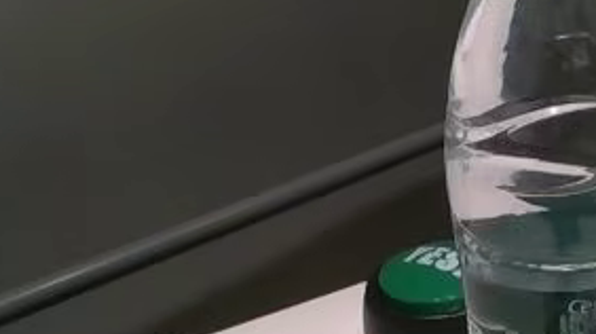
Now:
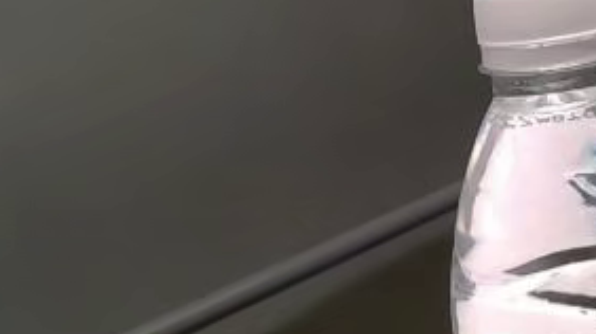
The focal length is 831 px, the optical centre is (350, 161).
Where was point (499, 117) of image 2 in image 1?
out of view
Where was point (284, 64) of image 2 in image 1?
out of view
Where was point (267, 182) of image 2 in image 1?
[270, 112]
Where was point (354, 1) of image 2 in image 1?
out of view
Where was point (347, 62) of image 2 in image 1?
out of view
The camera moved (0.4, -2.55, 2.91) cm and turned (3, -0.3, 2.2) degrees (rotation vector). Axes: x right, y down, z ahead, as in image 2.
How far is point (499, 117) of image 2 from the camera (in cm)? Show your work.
Same point in image 1: out of view, so can't triangulate
Estimated depth: about 18.6 cm
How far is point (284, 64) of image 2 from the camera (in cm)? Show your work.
Same point in image 1: out of view, so can't triangulate
Estimated depth: about 92.2 cm
